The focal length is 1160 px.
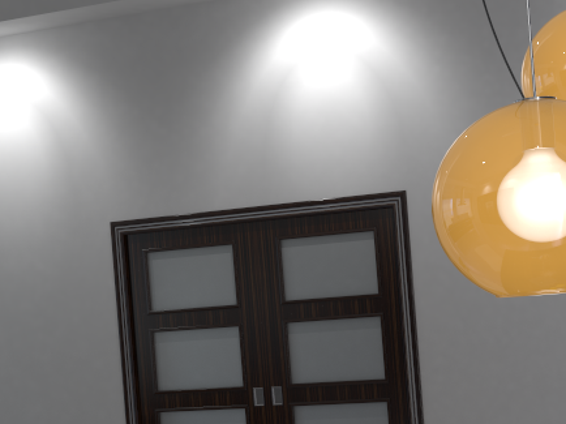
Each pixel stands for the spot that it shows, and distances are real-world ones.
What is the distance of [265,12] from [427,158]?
121 centimetres

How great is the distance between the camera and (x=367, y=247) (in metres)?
6.08

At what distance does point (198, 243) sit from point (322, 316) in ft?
2.74

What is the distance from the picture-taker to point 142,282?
660 cm

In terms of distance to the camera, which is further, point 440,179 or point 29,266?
point 29,266

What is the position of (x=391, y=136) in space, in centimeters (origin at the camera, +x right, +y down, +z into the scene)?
(57, -39, 601)

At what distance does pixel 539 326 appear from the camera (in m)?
5.65

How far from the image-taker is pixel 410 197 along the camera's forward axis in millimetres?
5955

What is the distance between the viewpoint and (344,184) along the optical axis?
610cm

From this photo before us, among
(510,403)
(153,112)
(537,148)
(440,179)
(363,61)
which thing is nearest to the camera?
(537,148)

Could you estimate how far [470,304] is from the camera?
5.80m

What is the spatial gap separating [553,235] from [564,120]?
7.0 inches

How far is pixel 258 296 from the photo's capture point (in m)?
6.30

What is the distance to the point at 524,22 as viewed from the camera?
575 centimetres

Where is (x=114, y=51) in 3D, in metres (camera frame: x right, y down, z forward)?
(-0.94, -0.90, 6.70)

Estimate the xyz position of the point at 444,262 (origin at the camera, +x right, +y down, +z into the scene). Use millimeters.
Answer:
(823, 259, 5867)

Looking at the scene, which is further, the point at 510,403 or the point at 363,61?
the point at 363,61

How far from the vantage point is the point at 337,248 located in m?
6.15

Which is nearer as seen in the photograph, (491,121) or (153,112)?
(491,121)

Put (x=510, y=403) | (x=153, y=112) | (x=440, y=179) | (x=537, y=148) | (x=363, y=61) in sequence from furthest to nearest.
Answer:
(x=153, y=112) → (x=363, y=61) → (x=510, y=403) → (x=440, y=179) → (x=537, y=148)

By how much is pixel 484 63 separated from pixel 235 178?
4.89 feet

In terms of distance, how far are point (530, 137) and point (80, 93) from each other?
533 cm

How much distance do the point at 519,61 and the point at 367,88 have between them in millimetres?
813
